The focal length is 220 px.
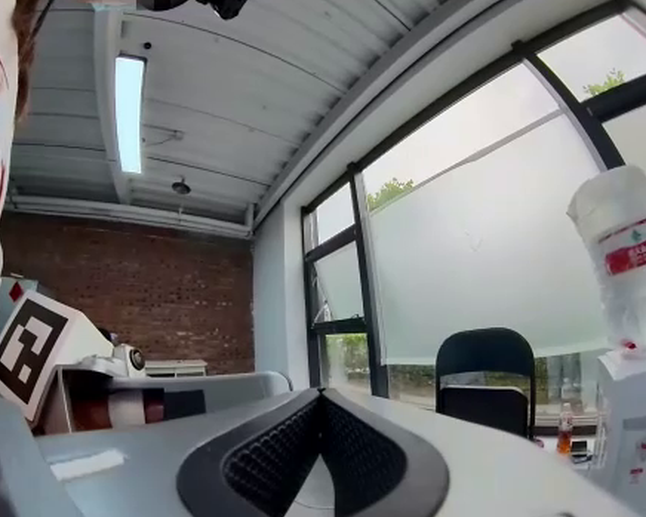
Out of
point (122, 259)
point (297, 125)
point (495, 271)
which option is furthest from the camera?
point (122, 259)

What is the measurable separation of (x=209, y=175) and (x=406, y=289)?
237.3 cm

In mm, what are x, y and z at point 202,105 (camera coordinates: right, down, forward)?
(-981, -1271, 1553)

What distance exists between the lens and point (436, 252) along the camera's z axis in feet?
4.366

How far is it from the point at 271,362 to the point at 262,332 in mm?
431

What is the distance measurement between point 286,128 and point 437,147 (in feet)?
4.266

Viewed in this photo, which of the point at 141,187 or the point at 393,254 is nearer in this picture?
the point at 393,254

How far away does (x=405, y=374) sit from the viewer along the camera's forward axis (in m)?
1.398

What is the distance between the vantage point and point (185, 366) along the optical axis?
1.890 metres

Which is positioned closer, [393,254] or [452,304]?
[452,304]

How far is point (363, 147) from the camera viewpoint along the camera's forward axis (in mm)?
1837

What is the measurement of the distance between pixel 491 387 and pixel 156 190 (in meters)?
3.489

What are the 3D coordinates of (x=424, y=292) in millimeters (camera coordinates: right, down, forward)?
(658, 213, 1362)

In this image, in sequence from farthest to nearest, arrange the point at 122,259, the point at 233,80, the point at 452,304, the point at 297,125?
1. the point at 122,259
2. the point at 297,125
3. the point at 233,80
4. the point at 452,304

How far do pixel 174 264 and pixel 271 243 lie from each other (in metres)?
1.304

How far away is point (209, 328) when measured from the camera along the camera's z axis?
2613 millimetres

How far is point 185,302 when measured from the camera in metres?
2.532

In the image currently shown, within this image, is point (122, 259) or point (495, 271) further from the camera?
point (122, 259)

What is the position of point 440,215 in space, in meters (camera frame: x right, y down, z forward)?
(0.748, -0.285, 1.333)

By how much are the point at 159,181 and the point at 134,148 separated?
0.952 metres

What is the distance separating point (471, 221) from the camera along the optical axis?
1160mm

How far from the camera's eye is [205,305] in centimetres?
266.9

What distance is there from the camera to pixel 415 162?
153.4 centimetres
